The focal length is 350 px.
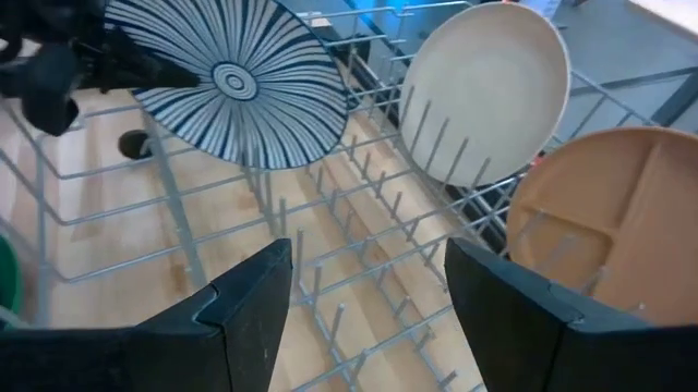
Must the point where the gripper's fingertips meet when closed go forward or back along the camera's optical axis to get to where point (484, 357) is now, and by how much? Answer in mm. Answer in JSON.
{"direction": "back", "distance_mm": 25}

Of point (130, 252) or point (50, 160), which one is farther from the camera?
point (50, 160)

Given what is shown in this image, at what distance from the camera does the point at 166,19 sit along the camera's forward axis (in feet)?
0.93

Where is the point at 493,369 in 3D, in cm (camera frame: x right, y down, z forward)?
(3.3, 4.0, 8.0)

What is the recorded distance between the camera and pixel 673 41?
3.13 meters

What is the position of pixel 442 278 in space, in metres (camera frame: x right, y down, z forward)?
(0.102, 0.093, 0.382)

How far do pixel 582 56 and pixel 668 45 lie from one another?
3.343ft

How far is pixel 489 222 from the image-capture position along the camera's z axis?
410 millimetres

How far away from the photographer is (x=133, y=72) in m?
0.30

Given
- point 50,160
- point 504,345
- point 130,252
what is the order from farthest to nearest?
point 50,160, point 130,252, point 504,345

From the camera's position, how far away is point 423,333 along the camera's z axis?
346 mm

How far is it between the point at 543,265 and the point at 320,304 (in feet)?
0.72

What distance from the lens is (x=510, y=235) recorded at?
352 millimetres

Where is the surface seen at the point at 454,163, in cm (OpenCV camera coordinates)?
(11.8, -3.2, 39.2)

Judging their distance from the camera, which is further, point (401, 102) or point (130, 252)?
point (401, 102)

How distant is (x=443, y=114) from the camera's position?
417 millimetres

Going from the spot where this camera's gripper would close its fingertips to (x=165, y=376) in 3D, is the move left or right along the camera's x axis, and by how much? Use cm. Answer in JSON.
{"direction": "left", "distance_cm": 3.3}

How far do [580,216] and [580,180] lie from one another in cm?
3.3

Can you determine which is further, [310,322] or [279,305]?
[310,322]

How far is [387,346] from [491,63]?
31.4 cm

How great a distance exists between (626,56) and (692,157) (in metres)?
3.44

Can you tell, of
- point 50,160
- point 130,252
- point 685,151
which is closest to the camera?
point 685,151

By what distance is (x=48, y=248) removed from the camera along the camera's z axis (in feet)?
1.18

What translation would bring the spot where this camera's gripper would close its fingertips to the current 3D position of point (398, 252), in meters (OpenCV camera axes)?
(0.048, 0.050, 0.298)

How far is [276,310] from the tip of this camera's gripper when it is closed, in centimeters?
3.7

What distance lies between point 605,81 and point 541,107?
112.82 inches

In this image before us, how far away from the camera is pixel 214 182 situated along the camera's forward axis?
17.47 inches
